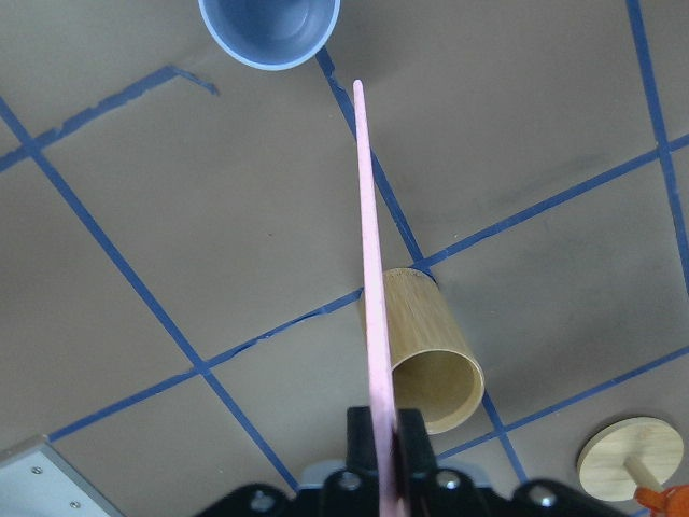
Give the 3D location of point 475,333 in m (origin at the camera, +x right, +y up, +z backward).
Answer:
(0.130, -0.076, -0.508)

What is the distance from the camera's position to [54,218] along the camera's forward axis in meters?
0.42

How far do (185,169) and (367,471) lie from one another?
0.35 metres

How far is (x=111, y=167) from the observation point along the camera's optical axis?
16.05 inches

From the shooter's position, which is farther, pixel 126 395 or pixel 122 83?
pixel 126 395

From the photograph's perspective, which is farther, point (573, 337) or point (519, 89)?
point (573, 337)

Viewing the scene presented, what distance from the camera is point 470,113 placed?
0.42 metres

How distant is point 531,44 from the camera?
397 mm

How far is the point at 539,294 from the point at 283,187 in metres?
0.27

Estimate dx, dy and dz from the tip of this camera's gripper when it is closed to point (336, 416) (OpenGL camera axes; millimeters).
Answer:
(-23, -111, -376)

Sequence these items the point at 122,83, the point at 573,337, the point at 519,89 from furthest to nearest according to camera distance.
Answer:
the point at 573,337
the point at 519,89
the point at 122,83

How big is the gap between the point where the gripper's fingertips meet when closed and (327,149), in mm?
298

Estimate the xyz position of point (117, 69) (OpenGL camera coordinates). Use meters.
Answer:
(-0.173, 0.143, -0.378)

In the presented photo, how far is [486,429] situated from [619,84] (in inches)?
14.77

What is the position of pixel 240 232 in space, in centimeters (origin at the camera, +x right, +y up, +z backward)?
(-9.3, 2.3, -44.1)

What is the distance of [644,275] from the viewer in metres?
0.50

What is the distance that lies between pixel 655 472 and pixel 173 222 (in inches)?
24.47

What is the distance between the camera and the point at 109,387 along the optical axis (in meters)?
0.49

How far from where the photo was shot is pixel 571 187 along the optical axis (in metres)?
0.45

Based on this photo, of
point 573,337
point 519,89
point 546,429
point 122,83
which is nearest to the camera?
point 122,83

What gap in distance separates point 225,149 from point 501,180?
239 millimetres

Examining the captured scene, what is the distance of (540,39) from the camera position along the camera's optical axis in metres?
0.40

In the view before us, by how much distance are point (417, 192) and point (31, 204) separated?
1.064 feet

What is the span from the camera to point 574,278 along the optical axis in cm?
49.1

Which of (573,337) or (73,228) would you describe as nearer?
(73,228)

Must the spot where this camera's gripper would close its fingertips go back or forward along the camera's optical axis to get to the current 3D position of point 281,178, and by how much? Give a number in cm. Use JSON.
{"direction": "forward", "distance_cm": 26.4}

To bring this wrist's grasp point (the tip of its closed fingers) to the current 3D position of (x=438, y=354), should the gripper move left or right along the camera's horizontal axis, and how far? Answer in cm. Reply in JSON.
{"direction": "right", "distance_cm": 7.1}
